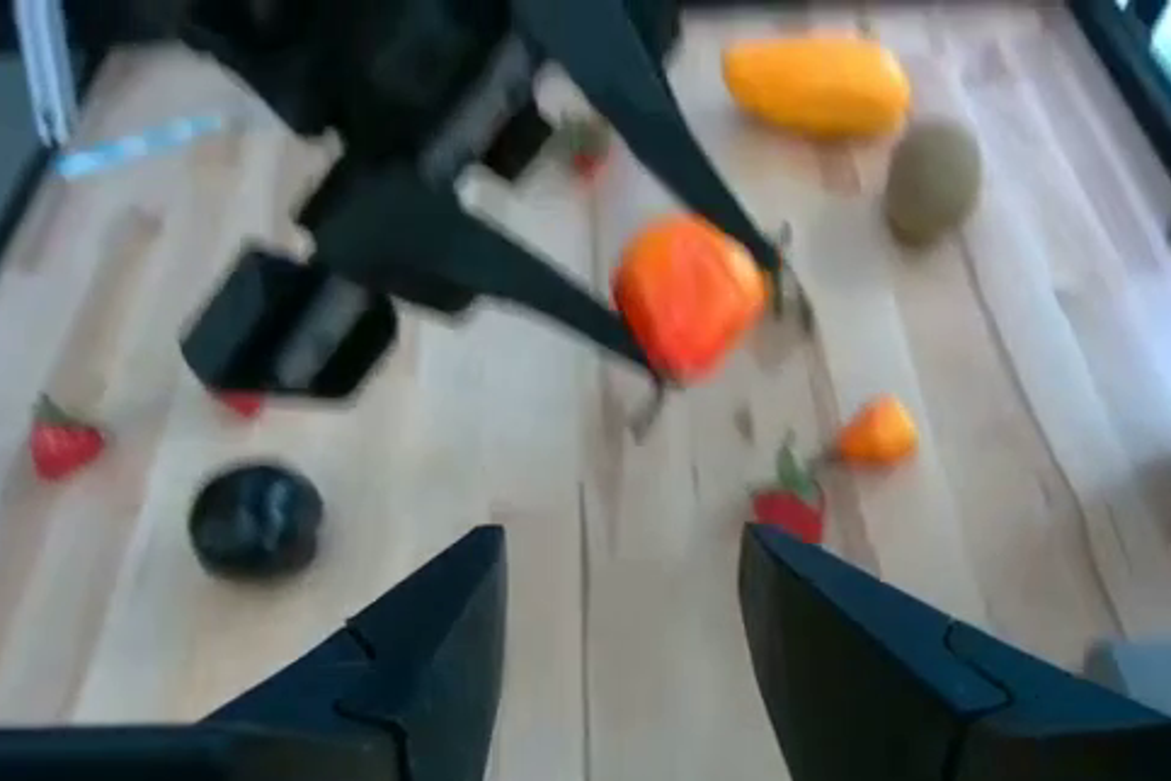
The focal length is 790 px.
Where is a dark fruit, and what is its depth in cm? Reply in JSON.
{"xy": [255, 520], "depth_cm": 34.0}
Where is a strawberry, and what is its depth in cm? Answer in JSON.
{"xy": [66, 440], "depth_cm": 39.6}
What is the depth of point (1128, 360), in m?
0.406
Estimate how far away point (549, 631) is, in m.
0.349
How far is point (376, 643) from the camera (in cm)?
7.2
